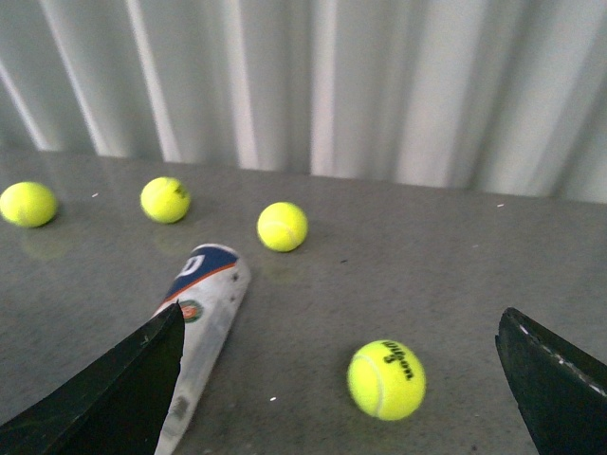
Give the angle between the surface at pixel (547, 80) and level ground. 87°
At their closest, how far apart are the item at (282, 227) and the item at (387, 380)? 19.5 centimeters
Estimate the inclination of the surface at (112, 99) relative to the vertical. 4°
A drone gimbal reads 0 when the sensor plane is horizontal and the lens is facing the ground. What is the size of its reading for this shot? 53°
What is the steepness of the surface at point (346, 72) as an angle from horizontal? 88°
